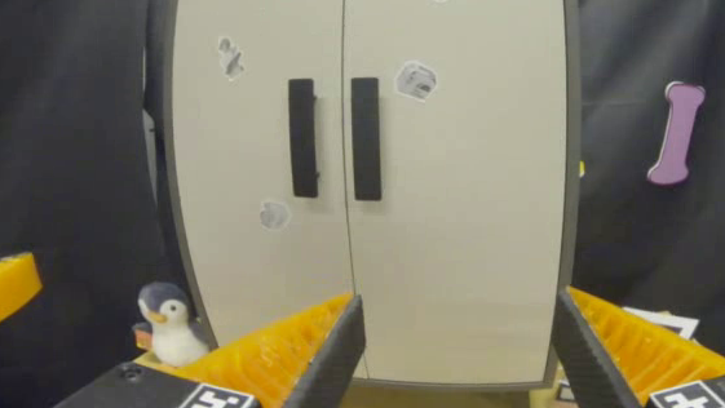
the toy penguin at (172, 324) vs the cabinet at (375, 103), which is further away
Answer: the toy penguin
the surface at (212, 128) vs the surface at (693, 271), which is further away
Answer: the surface at (693, 271)
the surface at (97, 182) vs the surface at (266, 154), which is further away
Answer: the surface at (97, 182)
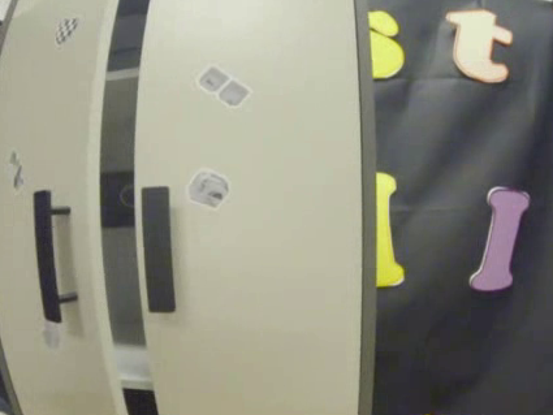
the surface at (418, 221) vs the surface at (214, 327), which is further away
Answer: the surface at (418, 221)
